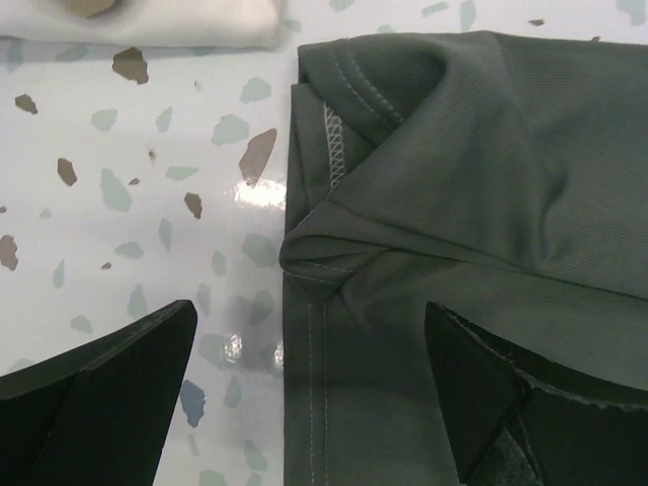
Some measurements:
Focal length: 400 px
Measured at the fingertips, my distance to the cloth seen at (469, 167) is 0.077 meters.
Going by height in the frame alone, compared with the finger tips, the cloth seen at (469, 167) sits higher.
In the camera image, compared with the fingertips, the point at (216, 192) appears higher.
